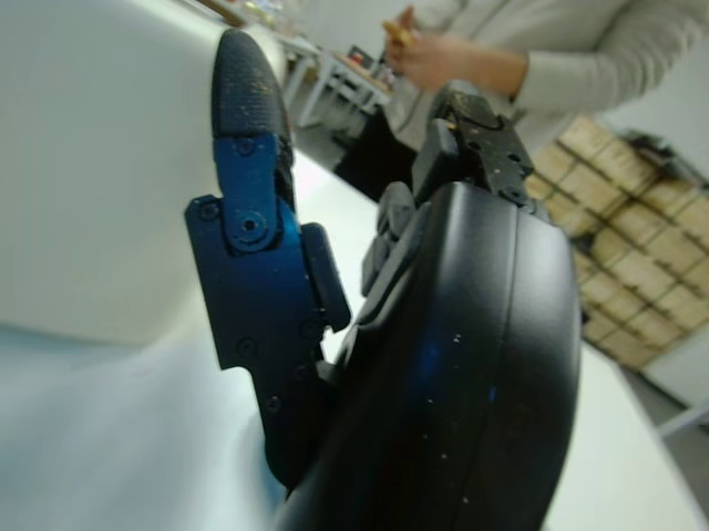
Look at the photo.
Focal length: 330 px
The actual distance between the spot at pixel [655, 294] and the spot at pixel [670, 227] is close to 56cm.
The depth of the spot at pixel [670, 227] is 250cm.
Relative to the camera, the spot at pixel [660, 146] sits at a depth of 245cm.
